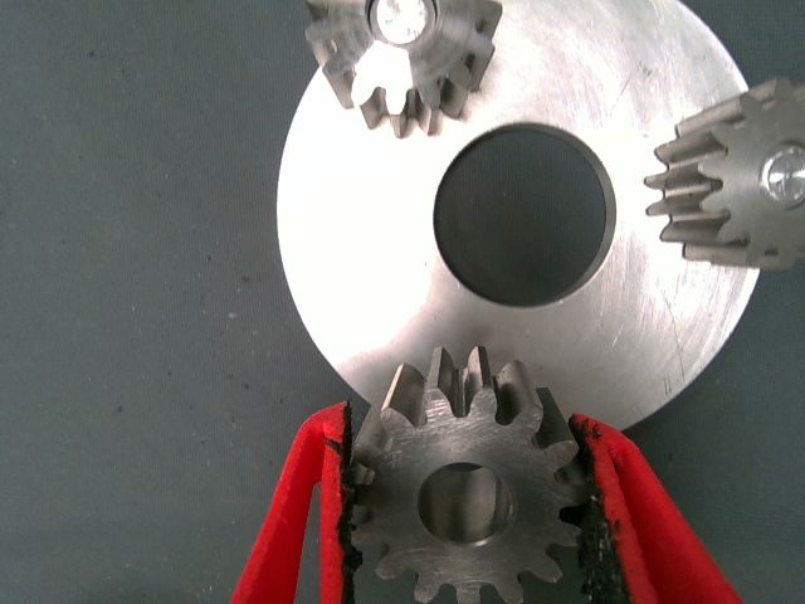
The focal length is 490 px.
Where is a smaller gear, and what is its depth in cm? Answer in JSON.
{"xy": [733, 181], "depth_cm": 11.1}
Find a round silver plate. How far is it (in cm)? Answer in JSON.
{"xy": [605, 72], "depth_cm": 13.3}
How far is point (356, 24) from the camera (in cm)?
10.7
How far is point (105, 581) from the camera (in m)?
0.162
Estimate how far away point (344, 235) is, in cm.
14.0
